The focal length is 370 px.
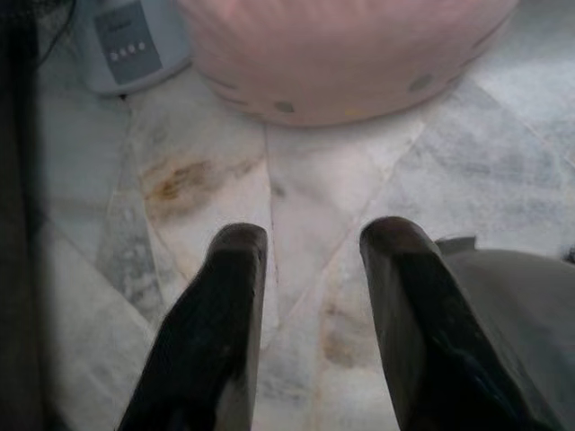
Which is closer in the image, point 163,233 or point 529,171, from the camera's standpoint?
point 529,171

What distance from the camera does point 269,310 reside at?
0.654 m

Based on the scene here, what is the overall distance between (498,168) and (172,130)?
1.892 ft

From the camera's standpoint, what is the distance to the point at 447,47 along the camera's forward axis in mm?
422

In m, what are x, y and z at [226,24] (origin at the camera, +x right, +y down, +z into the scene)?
(-0.068, -0.205, 0.390)

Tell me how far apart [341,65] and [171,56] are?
376mm

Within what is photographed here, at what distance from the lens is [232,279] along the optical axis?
0.224 ft

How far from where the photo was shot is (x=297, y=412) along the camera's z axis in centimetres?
64.9

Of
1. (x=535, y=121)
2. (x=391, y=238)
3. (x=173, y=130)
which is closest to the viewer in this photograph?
(x=391, y=238)

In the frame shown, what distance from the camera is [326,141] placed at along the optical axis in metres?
0.636

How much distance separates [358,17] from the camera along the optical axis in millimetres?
372

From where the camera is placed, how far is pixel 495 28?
1.456ft

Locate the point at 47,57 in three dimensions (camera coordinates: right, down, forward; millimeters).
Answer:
(-525, -344, 784)

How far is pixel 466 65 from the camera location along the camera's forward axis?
505mm

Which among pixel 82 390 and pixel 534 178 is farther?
pixel 82 390

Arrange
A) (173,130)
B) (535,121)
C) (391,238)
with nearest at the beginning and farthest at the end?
(391,238), (535,121), (173,130)

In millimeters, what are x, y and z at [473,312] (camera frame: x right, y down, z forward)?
(31, 16, 61)

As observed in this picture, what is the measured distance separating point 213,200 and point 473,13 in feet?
1.579

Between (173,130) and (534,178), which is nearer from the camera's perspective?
(534,178)

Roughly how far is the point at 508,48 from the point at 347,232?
1.303ft

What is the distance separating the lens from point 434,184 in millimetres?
608

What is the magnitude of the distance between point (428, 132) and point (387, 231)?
578mm

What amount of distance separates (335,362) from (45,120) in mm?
783
